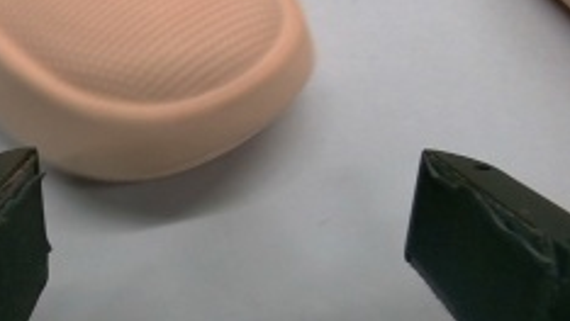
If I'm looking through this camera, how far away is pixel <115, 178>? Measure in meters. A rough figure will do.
0.13 m
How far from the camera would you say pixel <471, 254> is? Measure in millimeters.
92 mm
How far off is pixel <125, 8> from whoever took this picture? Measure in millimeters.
130 mm
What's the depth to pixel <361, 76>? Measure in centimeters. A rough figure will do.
18 cm
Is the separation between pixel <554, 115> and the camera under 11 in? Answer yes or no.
yes
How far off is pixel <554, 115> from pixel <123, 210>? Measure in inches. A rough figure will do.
5 in
